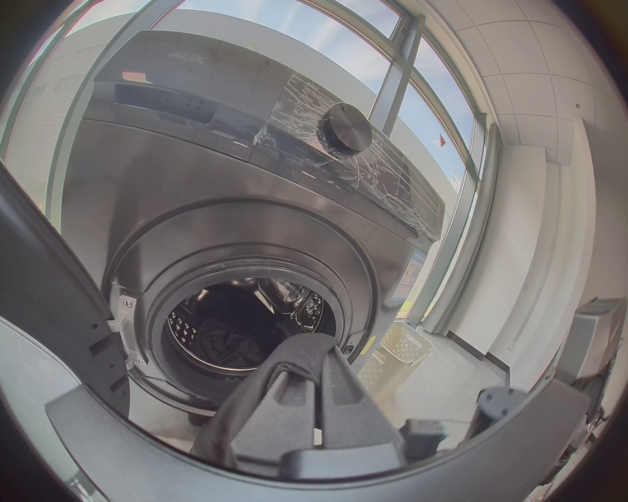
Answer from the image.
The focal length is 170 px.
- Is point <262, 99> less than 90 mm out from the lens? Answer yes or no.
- No
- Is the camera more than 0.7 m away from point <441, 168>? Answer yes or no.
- Yes
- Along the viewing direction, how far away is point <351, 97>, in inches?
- I'd estimate 29.7 in.
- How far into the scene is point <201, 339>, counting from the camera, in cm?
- I'd say 33.9 cm.
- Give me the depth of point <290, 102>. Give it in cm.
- That's 13.5 cm.
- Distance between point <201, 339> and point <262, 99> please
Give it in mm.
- Estimated: 477 mm.
